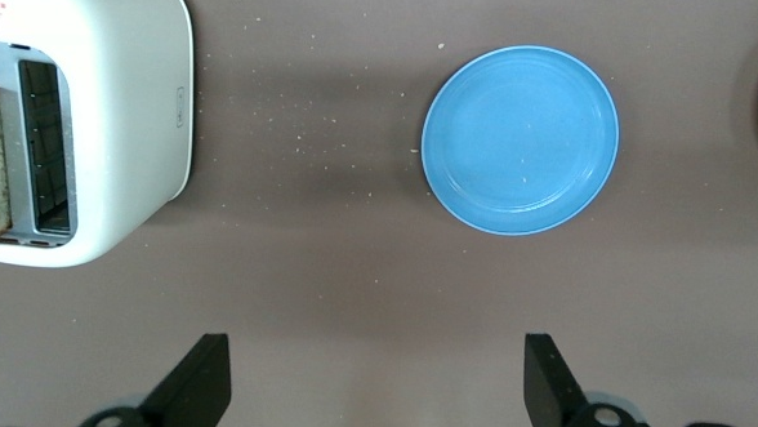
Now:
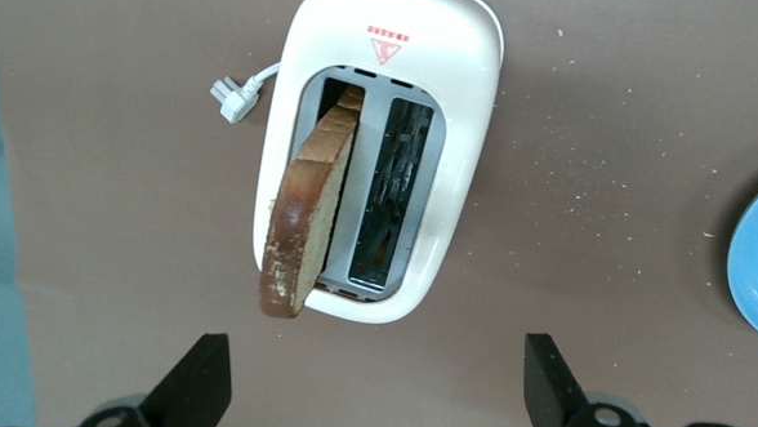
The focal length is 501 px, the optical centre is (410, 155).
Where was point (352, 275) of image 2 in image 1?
[42, 226]
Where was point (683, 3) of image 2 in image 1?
out of view
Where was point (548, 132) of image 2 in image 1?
[257, 84]
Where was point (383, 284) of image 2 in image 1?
[68, 228]
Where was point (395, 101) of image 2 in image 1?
[21, 63]
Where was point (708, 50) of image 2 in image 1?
out of view
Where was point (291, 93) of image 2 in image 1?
out of view
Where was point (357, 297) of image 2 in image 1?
[49, 244]
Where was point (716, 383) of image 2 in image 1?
[460, 279]
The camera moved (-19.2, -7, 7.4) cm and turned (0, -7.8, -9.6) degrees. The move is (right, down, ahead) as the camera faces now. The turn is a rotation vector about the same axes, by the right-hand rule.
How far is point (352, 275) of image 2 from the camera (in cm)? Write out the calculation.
In image 1: (42, 226)
Lens distortion: small
Corrected for the turn = (42, 226) rotated by (0, 7.8, 9.6) degrees = (132, 168)
Parallax in x = 132 - 352 = -220 px
Pixels from centre = 132 - 410 = -278 px
Depth = (focal length * move right - pixels from centre * move ahead) / parallax = (501 * (-19.2) - (-278) * 7.4) / (-220) = (-9619.2 - (-2057.2)) / (-220) = -7562 / (-220) = 34.4 cm
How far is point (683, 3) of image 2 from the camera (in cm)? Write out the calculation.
In image 1: out of view, so can't triangulate
Depth: about 39.5 cm
